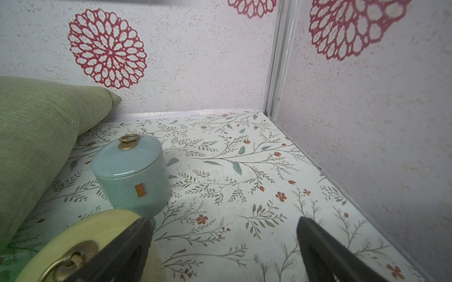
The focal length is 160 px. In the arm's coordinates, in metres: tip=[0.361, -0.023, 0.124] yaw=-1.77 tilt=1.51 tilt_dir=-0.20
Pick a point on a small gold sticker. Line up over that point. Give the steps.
Small gold sticker: pixel (139, 187)
Going straight down, the gripper lands: below the image
Gap right in the image ≈ -0.104 m
Gap up in the image ≈ 0.078 m
Image right, in the arm's axes = (cos(yaw), sin(yaw)) = (cos(-1.77), sin(-1.77)) = (-0.198, -0.980)
Image up, in the arm's axes = (-sin(yaw), cos(yaw)) = (0.980, -0.198)
Move = gap right × image right + gap up × image up = -0.104 × (-0.198, -0.980) + 0.078 × (0.980, -0.198) = (0.097, 0.086) m
New position = tip + move = (0.361, -0.023) + (0.097, 0.086) = (0.458, 0.063) m
Length of the move = √(0.097² + 0.086²) = 0.130 m
Lined up before the move (within 0.02 m)? 0.130 ≥ 0.02, so no
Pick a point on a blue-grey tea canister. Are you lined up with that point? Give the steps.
Blue-grey tea canister: pixel (127, 165)
Going straight down, the gripper lands: below the image
Gap right in the image ≈ -0.113 m
Gap up in the image ≈ 0.085 m
Image right, in the arm's axes = (cos(yaw), sin(yaw)) = (cos(-1.77), sin(-1.77)) = (-0.198, -0.980)
Image up, in the arm's axes = (-sin(yaw), cos(yaw)) = (0.980, -0.198)
Move = gap right × image right + gap up × image up = -0.113 × (-0.198, -0.980) + 0.085 × (0.980, -0.198) = (0.106, 0.094) m
New position = tip + move = (0.361, -0.023) + (0.106, 0.094) = (0.467, 0.071) m
Length of the move = √(0.106² + 0.094²) = 0.142 m
Lined up (within 0.02 m)? 0.142 ≥ 0.02, so no
